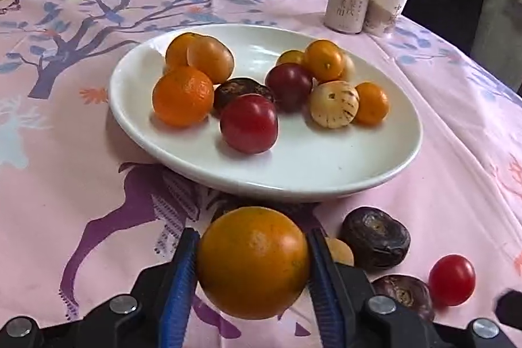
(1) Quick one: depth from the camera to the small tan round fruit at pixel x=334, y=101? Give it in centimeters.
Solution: About 27.0 centimeters
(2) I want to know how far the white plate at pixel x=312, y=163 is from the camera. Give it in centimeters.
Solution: About 25.2 centimeters
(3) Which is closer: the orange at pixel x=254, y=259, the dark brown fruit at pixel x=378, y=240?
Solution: The orange
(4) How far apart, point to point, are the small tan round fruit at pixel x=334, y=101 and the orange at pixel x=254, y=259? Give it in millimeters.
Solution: About 195 millimeters
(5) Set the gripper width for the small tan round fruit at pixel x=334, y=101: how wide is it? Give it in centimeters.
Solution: About 3.9 centimeters
